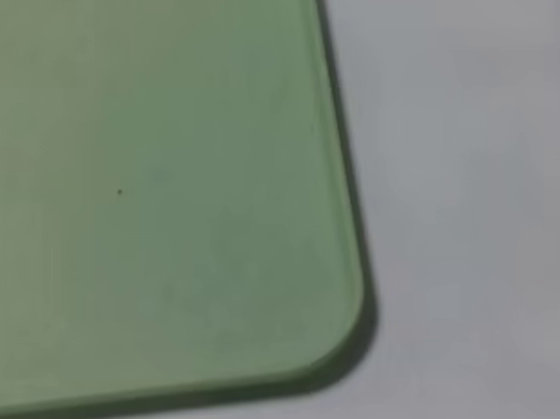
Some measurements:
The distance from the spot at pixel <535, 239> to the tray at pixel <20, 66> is 21.4 cm.
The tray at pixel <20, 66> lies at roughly 44.8 cm from the camera.
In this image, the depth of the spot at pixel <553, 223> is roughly 40.6 cm.
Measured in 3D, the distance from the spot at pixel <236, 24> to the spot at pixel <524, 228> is 14.6 cm.
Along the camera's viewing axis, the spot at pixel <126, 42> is 45.3 cm out.
